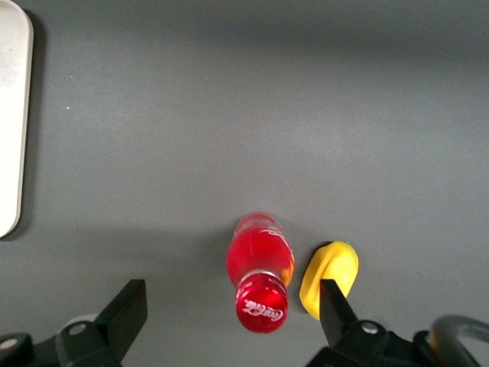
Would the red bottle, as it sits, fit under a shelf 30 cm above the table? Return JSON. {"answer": true}
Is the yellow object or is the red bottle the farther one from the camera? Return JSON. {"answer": "yellow object"}
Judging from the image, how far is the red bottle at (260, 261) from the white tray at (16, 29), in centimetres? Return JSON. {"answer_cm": 37.6}
